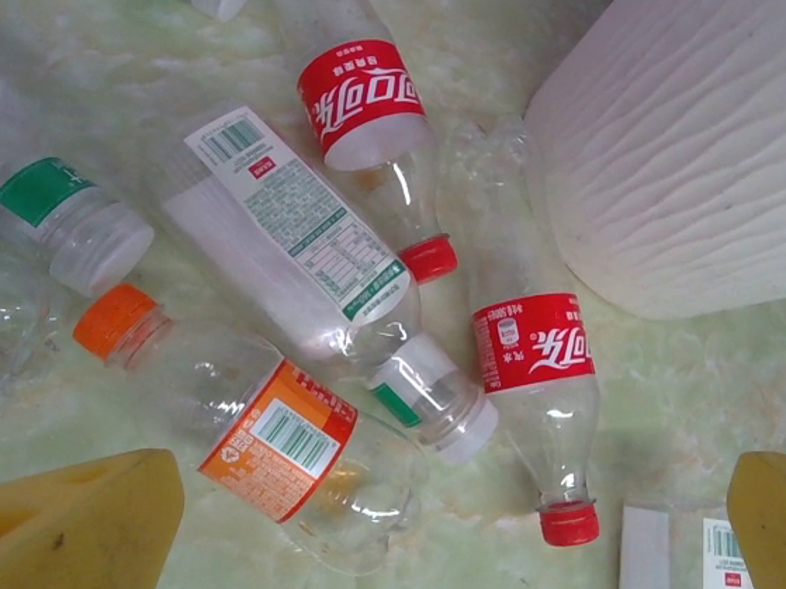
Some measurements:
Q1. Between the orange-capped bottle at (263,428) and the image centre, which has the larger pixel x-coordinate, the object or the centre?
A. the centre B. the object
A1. A. the centre

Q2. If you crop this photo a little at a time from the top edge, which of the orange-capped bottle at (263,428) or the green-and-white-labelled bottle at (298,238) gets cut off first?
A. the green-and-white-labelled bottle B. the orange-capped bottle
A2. A. the green-and-white-labelled bottle

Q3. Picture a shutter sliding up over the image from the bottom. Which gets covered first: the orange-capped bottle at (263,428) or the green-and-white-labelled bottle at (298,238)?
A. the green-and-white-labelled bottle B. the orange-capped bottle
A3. B. the orange-capped bottle

